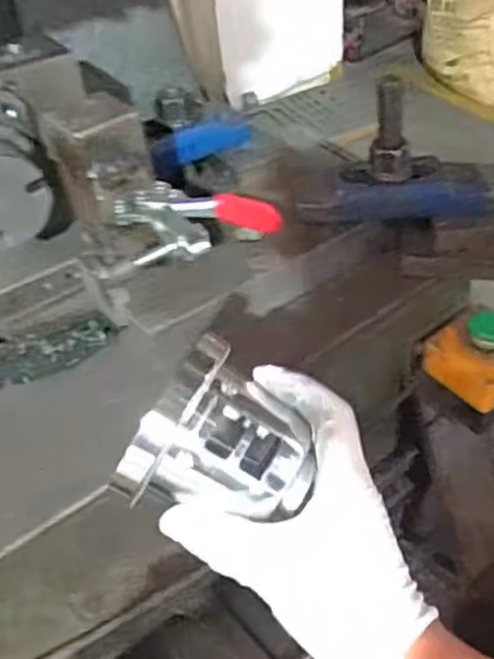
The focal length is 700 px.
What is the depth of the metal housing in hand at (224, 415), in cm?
34.8
